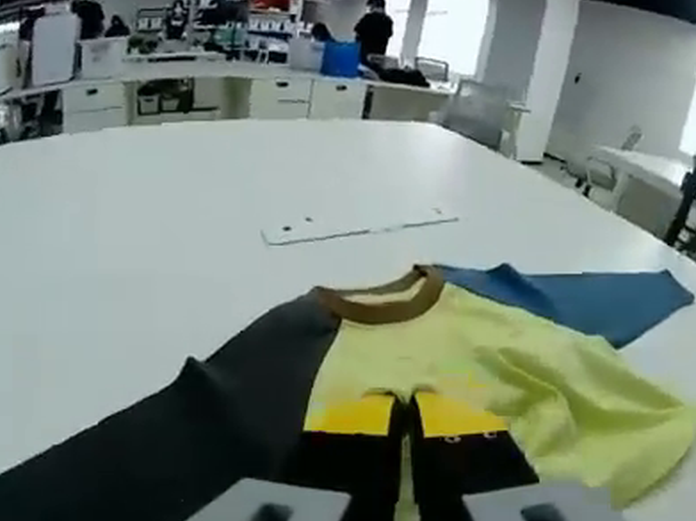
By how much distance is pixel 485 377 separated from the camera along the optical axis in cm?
24.7

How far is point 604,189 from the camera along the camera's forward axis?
2343 mm

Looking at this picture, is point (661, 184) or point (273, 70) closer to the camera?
point (661, 184)

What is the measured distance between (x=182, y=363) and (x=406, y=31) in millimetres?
7181

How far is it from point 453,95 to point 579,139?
2773 mm

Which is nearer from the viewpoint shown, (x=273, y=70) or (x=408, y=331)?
(x=408, y=331)

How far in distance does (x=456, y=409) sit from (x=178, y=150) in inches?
27.00

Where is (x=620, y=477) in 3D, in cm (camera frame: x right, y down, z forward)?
(17.1, 15.0, 16.8)

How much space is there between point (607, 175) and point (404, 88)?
1744 mm

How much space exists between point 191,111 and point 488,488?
4.71 meters

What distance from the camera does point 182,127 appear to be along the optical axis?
2.561 feet

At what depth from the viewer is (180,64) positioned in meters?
2.33

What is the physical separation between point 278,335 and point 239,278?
92mm

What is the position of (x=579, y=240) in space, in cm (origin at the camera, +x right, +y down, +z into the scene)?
(37.2, -2.8, 52.6)

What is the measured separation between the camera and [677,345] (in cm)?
30.9

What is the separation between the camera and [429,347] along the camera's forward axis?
29.2 cm

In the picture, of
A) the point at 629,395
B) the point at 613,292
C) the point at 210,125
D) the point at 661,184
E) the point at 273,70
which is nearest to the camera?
the point at 629,395

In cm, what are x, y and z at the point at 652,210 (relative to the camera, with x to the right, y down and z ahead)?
(183.5, -28.0, 172.0)

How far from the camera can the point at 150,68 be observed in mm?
2028

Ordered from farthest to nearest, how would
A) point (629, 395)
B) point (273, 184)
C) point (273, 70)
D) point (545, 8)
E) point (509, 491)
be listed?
1. point (545, 8)
2. point (273, 70)
3. point (273, 184)
4. point (629, 395)
5. point (509, 491)

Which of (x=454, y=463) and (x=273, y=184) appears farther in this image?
(x=273, y=184)

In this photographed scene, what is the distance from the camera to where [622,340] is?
1.021ft

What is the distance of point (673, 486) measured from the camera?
0.16m
